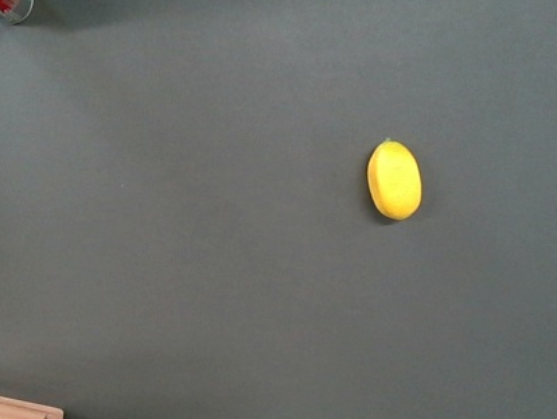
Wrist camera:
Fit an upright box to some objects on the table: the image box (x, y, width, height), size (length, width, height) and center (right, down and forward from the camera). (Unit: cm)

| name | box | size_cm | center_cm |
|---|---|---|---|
| yellow lemon | [367, 140, 54, 80] | [8.1, 5.0, 4.4] | [12.0, -3.2, 57.6] |

